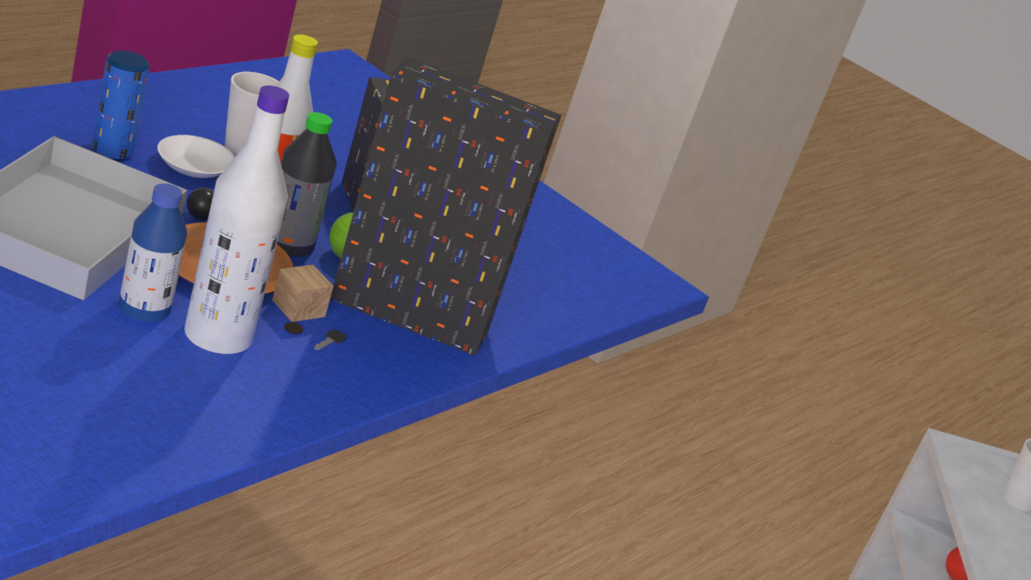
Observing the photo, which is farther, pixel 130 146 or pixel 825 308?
pixel 825 308

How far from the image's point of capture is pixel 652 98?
132.95 inches

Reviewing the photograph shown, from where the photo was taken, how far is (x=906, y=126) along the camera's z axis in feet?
18.92

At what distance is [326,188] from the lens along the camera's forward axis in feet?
6.03

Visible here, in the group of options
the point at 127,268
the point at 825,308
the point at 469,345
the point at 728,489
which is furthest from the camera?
the point at 825,308

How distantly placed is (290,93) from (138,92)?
198mm

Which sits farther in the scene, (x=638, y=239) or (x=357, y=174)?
(x=638, y=239)

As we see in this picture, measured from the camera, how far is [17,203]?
178.6cm

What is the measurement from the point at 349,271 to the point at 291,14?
1.98 m

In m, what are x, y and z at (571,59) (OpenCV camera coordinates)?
(0.195, -0.808, 5.329)

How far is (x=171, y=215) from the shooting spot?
1.61 m

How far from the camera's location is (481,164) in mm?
1687

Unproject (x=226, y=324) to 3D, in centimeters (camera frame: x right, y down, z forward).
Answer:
(-31.2, 3.8, 163.6)

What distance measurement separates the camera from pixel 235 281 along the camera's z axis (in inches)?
63.33

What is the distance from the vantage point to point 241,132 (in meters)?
2.01

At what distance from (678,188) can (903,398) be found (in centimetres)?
95.6

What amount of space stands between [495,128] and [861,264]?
3103 mm
